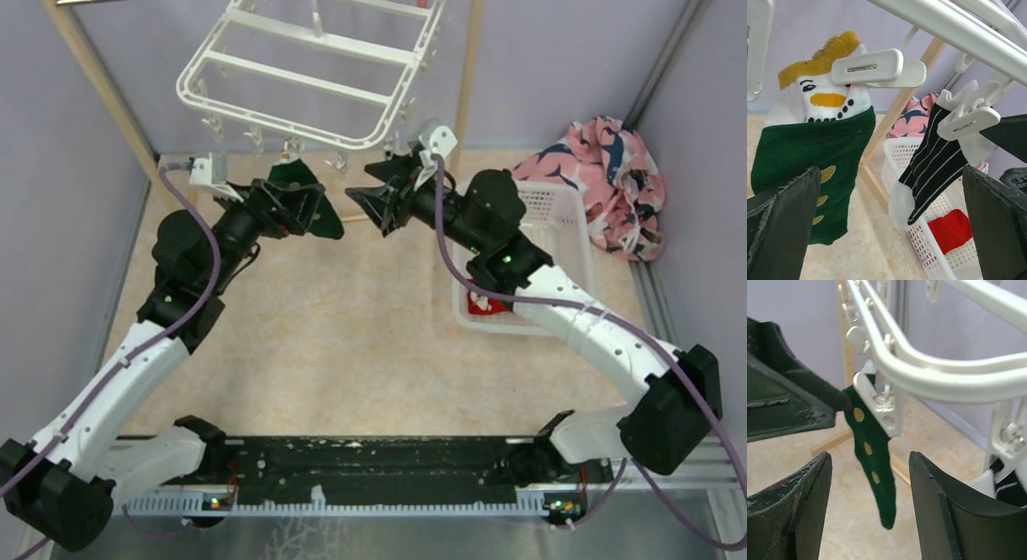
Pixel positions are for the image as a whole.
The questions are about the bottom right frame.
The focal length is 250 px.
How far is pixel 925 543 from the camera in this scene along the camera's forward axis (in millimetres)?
105

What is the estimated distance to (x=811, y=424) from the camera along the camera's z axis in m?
0.17

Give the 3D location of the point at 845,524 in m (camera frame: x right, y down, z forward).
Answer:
(-0.086, 0.215, 0.516)

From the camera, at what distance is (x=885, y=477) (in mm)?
287

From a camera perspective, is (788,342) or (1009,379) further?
(788,342)

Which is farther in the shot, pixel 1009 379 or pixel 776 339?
pixel 776 339

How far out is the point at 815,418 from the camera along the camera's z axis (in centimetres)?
17.5

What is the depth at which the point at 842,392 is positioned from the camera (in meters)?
0.27

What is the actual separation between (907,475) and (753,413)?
1.572 feet

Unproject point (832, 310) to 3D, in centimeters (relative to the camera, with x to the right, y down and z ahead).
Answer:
(-14.7, -29.6, 68.4)

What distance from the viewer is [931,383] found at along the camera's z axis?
0.12 m

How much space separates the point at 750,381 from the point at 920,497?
5.19 inches

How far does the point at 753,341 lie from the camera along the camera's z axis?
23.4 centimetres

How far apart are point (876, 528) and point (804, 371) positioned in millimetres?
374

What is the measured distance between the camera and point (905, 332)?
2.708 ft

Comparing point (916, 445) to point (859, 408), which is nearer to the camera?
point (859, 408)

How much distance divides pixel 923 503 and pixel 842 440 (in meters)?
0.61

